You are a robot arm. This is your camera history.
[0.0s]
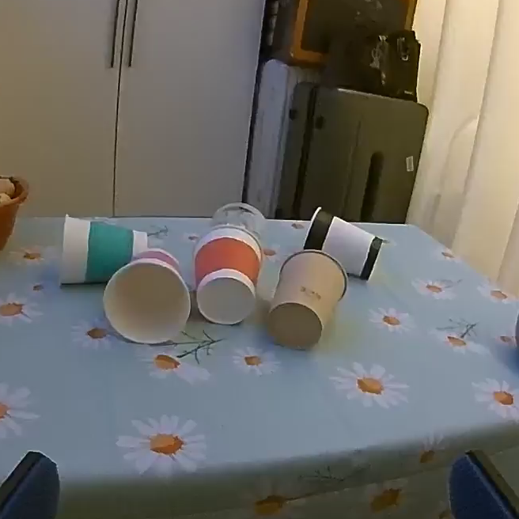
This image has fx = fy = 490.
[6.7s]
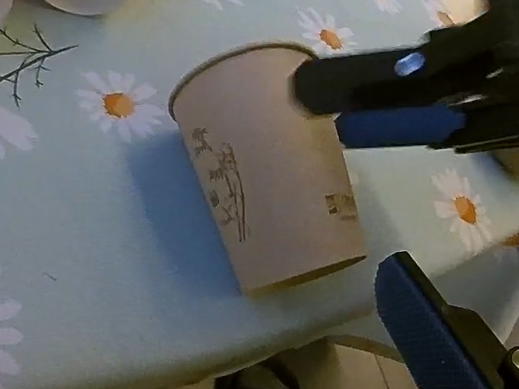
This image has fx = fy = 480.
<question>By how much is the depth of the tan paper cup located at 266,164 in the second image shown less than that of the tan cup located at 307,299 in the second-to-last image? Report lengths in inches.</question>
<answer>10.1 inches</answer>
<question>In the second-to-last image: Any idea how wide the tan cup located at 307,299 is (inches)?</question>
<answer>2.2 inches</answer>
